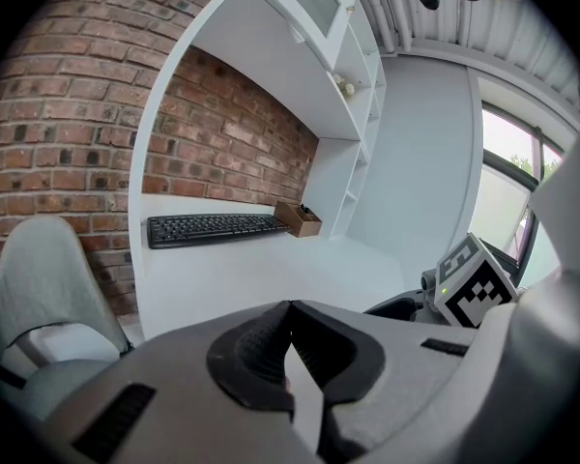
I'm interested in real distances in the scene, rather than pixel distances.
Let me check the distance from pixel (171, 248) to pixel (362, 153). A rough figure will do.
Around 89 cm.
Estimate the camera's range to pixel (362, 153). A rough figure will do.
Around 69 cm.
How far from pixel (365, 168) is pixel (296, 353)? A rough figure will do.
Around 99 cm.
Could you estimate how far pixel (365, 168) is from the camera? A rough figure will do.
Around 83 cm.
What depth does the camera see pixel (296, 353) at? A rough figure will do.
Around 15 cm.
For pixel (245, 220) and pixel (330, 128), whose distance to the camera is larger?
Pixel (330, 128).
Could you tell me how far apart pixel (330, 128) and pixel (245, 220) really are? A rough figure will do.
Around 56 cm.
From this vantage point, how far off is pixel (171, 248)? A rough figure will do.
Around 25 cm.
